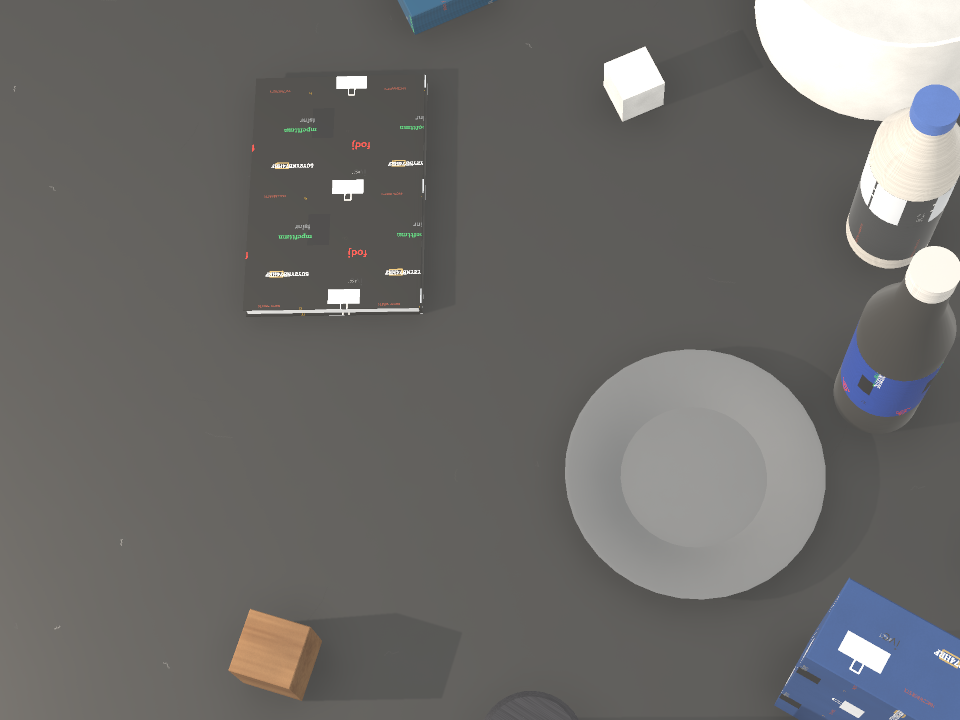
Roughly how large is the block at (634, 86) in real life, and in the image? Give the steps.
Physical size ≈ 4.5 cm
Endpoints: (622, 56), (645, 111)
Size in the image = sqrt((645 - 622)^2 + (111 - 56)^2) = 60 px
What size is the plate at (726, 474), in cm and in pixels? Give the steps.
Physical size ≈ 18.1 cm
Endpoints: (565, 474), (825, 474)
Size in the image = 825 - 565 = 260 px
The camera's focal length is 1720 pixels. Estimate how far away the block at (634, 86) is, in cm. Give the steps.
Distance from the camera = focal length * physical size / size in the image = 1720 * 4.5 / 60 = 129.0 cm
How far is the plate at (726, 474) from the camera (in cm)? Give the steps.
Distance from the camera = focal length * physical size / size in the image = 1720 * 18.1 / 260 = 119.7 cm
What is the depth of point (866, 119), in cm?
130.4
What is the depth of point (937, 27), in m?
1.322
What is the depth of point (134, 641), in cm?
120.4
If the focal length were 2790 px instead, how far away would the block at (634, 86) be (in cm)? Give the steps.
Distance from the camera = focal length * physical size / size in the image = 2790 * 4.5 / 60 = 209.2 cm
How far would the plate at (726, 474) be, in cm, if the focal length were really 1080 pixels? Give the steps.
Distance from the camera = focal length * physical size / size in the image = 1080 * 18.1 / 260 = 75.2 cm
